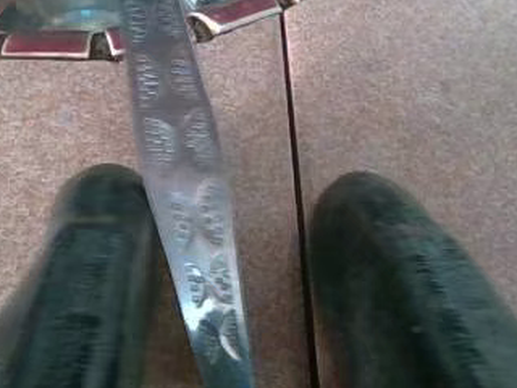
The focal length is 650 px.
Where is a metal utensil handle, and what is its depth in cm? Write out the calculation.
Position in the image: (175, 128)
Opposite edges: (134, 121), (210, 105)
Size in the image = sqrt((210 - 134)^2 + (121 - 105)^2) = 78 px
Physical size: about 1.2 cm
Distance = focal length * physical size / size in the image = 650 * 1.2 / 78 = 10.0 cm
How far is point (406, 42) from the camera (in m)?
0.13
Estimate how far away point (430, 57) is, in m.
0.13
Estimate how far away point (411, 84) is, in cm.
12.4
